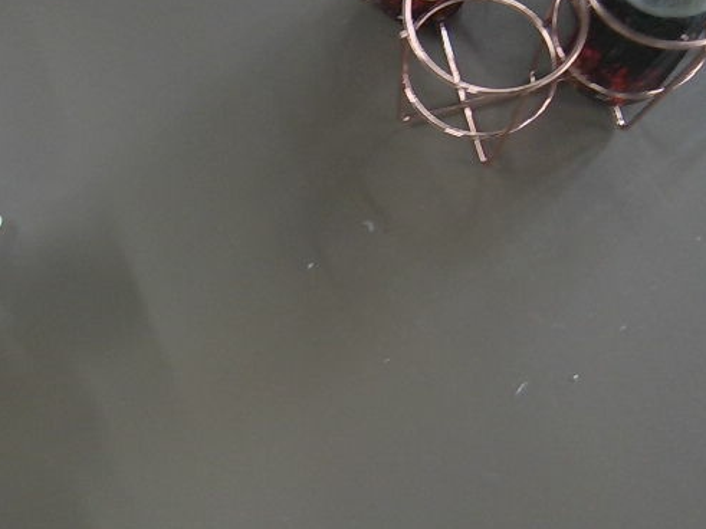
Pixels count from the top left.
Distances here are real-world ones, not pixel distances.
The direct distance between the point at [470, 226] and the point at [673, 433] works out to seventeen centimetres.
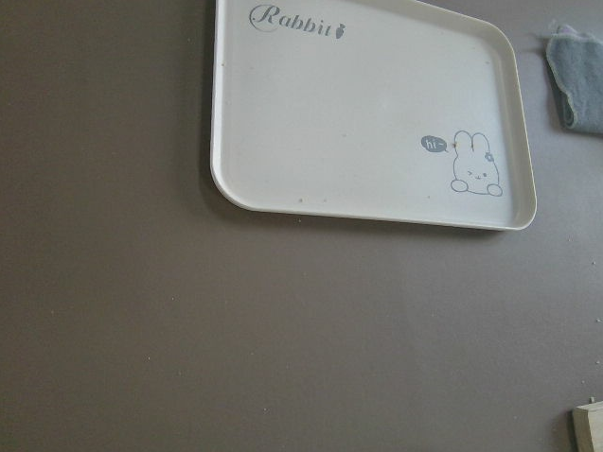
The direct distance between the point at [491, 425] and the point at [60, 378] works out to thirty-two centimetres.
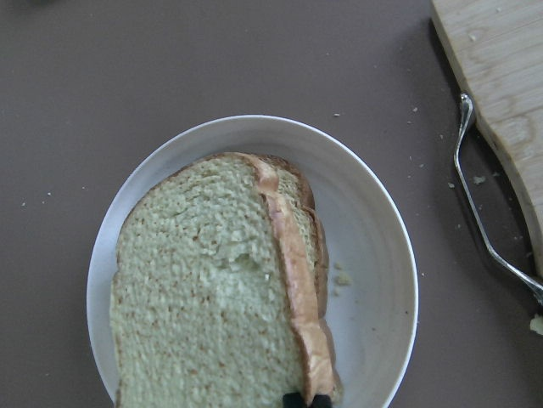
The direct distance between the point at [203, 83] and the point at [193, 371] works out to twenty centimetres.
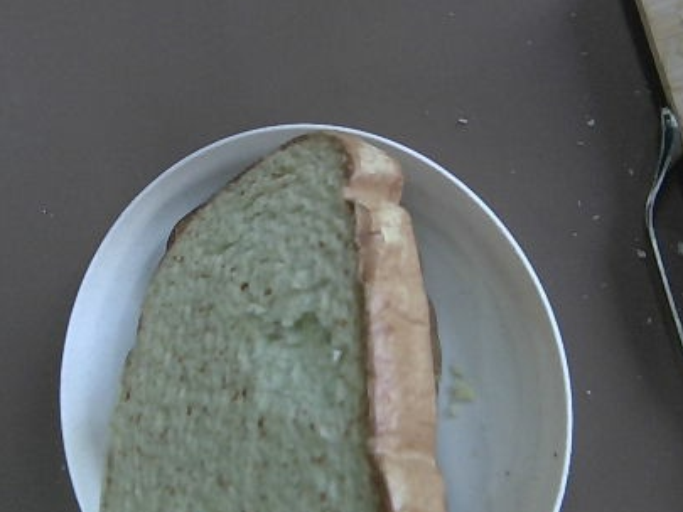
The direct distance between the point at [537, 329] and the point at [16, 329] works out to twenty-four centimetres.
